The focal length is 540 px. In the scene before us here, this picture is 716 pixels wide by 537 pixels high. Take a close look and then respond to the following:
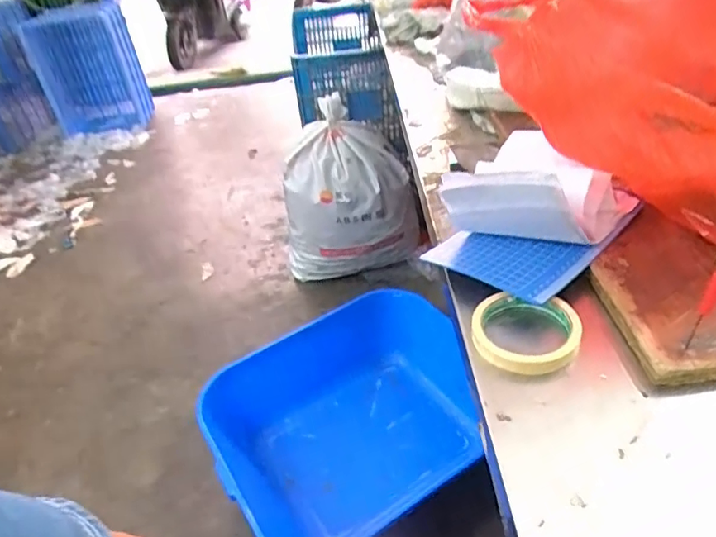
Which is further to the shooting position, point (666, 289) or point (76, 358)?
point (76, 358)

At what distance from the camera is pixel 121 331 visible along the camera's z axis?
174.0cm

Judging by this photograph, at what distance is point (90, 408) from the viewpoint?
1.437 m

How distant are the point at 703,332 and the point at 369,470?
3.016 feet

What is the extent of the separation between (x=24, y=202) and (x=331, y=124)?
175.1cm

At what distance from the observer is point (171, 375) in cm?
152.8

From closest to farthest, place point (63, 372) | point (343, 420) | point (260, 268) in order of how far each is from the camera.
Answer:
1. point (343, 420)
2. point (63, 372)
3. point (260, 268)

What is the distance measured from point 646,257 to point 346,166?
3.459 feet

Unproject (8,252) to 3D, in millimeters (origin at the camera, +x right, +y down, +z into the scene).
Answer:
(-1366, -63, 2113)

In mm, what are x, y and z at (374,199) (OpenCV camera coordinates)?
(44, -191, 1491)

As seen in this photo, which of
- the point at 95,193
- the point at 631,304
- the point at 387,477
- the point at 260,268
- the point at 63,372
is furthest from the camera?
the point at 95,193

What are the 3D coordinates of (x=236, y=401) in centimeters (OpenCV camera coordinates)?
(-30.3, 33.0, 134.3)

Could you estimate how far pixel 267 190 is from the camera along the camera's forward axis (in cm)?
231.8

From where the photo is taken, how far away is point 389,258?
5.561ft

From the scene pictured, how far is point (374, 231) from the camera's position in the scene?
5.256ft

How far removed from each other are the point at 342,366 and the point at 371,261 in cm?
42.3

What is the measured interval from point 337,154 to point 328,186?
0.096 metres

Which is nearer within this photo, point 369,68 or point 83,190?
point 369,68

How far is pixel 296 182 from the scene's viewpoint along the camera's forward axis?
154.4 centimetres

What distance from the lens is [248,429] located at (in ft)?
4.421

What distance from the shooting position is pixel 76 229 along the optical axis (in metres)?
2.230

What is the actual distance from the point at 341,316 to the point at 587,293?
888mm

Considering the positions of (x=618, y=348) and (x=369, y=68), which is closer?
(x=618, y=348)
